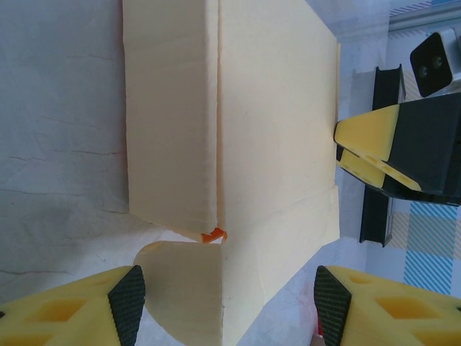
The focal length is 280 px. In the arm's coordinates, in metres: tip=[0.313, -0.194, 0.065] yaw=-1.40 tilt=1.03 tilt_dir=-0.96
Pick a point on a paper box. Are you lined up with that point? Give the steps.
Paper box: pixel (233, 78)
Spot straight below the gripper: (228, 280)
Gap right in the picture ~ 0.005 m
Gap up in the picture ~ 0.066 m
Picture right, in the arm's axes = (cos(yaw), sin(yaw)) = (cos(-1.40), sin(-1.40)) = (0.170, -0.985)
Picture up, in the arm's axes = (-sin(yaw), cos(yaw)) = (0.985, 0.170)
Move = gap right * picture right + gap up * picture up = 0.005 * (0.170, -0.985) + 0.066 * (0.985, 0.170) = (0.066, 0.006) m
New position = tip + move = (0.313, -0.194) + (0.066, 0.006) = (0.379, -0.188) m
Length of the move = sqrt(0.066**2 + 0.006**2) = 0.066 m
Lined up (within 0.02 m)? 0.066 >= 0.02, so no
